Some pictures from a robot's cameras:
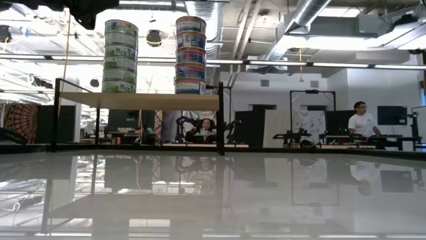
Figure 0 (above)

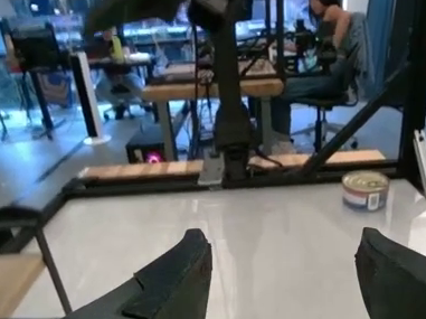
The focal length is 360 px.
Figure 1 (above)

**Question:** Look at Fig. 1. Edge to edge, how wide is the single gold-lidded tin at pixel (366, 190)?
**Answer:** 7.6 cm

